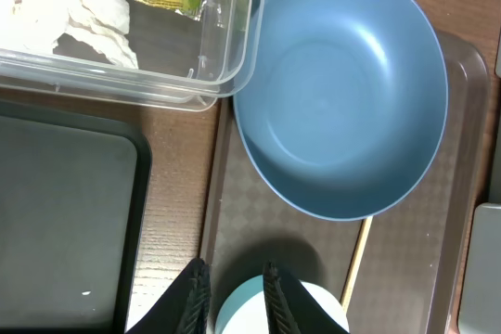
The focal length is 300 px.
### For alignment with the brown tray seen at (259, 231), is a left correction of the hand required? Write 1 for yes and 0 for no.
0

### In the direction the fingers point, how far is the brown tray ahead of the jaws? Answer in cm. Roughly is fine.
15

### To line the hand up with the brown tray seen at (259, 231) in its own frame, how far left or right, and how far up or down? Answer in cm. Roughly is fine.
2 right, 10 down

